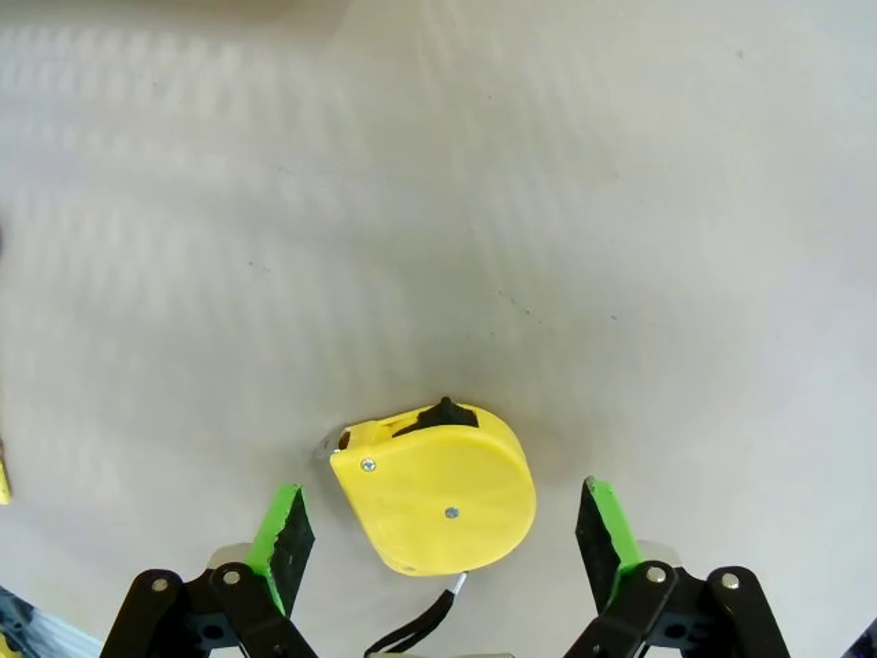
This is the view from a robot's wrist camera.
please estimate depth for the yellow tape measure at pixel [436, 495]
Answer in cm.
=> Roughly 15 cm from the viewpoint.
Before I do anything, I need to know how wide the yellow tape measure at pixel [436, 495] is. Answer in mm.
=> Looks like 56 mm.
